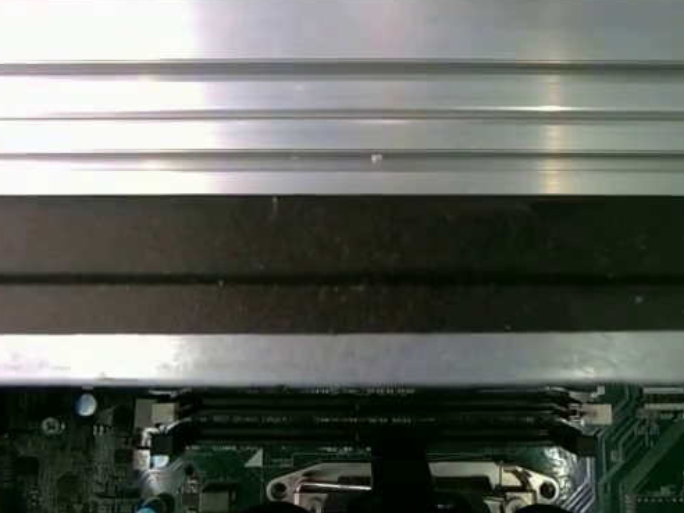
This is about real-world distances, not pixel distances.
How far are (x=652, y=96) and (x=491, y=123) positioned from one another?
7.2cm

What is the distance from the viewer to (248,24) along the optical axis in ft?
0.79

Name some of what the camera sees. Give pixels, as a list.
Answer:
- case wall (360, 266)

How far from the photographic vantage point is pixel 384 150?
0.772ft

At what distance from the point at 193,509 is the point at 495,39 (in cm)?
22.2

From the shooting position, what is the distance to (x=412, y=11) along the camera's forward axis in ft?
0.78

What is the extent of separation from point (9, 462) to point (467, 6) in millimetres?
256

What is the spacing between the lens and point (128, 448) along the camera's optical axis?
7.82 inches

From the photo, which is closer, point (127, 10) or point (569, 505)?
point (569, 505)

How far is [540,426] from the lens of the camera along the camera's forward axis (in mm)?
188

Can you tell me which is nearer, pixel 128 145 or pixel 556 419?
pixel 556 419

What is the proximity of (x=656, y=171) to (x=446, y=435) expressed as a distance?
14.7cm

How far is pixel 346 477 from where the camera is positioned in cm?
19.4

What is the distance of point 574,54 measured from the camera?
0.23 metres

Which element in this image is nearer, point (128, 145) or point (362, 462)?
point (362, 462)

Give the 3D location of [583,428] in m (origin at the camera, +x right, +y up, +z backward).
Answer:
(0.080, -0.057, -0.181)

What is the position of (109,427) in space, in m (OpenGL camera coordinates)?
(-0.083, -0.061, -0.200)

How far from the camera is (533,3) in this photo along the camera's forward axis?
0.24m
